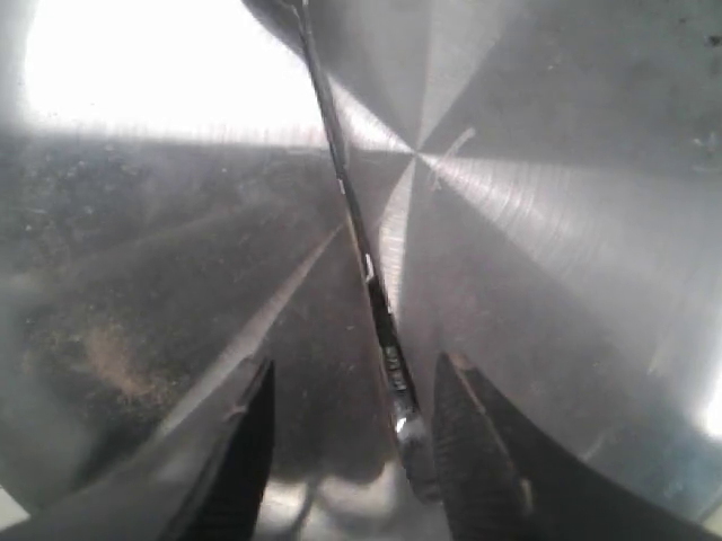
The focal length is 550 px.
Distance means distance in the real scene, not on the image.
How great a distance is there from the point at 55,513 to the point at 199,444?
0.068 feet

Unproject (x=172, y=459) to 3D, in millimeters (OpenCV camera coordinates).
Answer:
(-26, 29, 76)

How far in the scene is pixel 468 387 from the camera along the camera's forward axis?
10.0 centimetres

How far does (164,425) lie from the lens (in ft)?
0.471

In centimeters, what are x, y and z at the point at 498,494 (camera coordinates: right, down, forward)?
(1.9, 3.4, 7.7)

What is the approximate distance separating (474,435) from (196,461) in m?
0.043

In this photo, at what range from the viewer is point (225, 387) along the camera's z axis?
0.324ft

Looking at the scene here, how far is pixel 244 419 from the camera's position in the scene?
0.291 ft

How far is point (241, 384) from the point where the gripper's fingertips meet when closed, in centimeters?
3.0

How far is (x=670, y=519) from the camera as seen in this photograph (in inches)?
2.52

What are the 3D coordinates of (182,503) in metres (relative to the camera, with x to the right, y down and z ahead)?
(-0.021, 0.030, 0.065)

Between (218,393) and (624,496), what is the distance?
0.208 feet

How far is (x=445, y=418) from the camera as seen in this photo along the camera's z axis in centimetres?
10.9

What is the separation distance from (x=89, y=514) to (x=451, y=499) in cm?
6.6

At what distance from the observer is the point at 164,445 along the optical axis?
8.0 centimetres

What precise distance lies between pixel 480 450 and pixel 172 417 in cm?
8.9

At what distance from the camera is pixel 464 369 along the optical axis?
0.109m

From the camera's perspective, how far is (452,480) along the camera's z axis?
0.103 m

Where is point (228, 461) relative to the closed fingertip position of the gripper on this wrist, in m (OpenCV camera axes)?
(-0.018, -0.002, -0.041)
